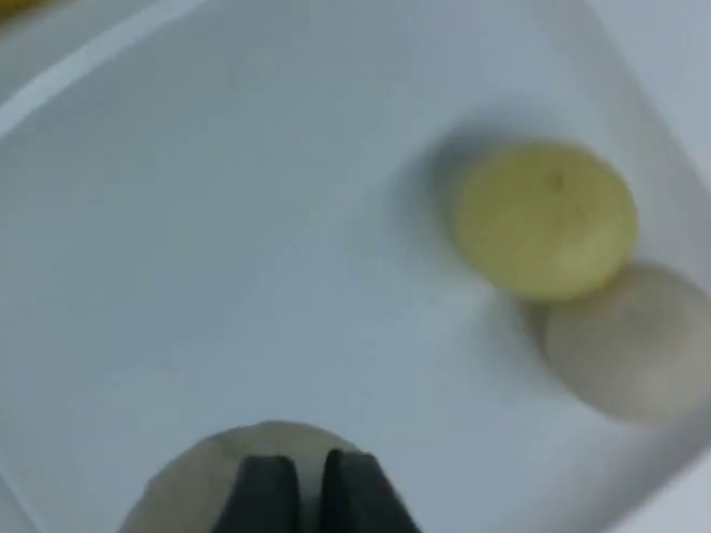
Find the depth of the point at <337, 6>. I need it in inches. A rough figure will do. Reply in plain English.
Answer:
The camera is separated from the point at <337, 6> by 13in.
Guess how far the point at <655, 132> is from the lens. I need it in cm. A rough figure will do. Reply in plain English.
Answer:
The distance between the lens and the point at <655, 132> is 35cm.
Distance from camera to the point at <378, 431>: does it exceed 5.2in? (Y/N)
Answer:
Y.
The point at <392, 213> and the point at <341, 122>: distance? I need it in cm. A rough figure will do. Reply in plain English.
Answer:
The 3D distance between the point at <392, 213> and the point at <341, 122> comes to 3cm.
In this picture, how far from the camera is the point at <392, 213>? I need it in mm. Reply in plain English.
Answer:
From the lens, the point at <392, 213> is about 319mm away.
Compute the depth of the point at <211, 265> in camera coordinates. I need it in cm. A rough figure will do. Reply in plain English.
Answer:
From where the picture was taken, the point at <211, 265> is about 30cm away.
